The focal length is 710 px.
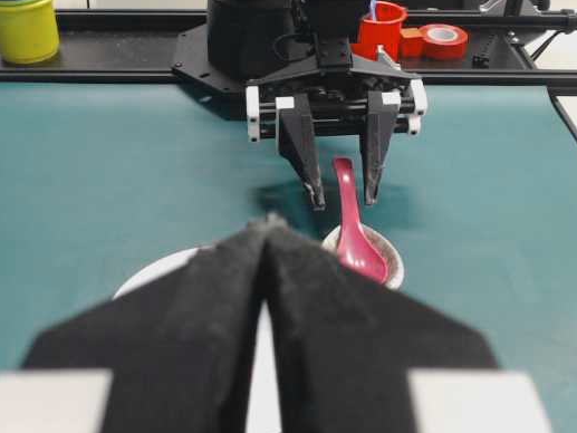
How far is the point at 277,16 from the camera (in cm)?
70.6

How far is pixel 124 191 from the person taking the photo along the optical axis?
1.925 ft

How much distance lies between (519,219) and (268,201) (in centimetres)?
20.6

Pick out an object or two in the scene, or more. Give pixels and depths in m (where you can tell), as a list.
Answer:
- bowl [148, 273]
- red cup [382, 26]: 0.745 m

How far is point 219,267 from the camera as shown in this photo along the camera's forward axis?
9.4 cm

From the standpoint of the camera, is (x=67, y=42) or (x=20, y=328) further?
(x=67, y=42)

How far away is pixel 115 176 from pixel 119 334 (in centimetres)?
54.7

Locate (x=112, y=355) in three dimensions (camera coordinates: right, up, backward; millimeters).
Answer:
(-17, -13, -67)

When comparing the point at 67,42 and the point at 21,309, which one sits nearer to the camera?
the point at 21,309

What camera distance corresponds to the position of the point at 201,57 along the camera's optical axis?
2.493 ft

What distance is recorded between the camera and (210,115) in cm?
69.5

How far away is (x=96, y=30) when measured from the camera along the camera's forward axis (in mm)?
849

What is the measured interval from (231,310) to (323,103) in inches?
19.18

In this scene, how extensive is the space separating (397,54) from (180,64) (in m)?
0.246

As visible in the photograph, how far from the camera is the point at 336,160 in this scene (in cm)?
57.0

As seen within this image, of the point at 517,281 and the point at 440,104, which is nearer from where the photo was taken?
the point at 517,281

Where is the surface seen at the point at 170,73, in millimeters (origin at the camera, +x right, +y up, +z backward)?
(-126, 152, -750)

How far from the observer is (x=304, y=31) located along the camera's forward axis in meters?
0.565
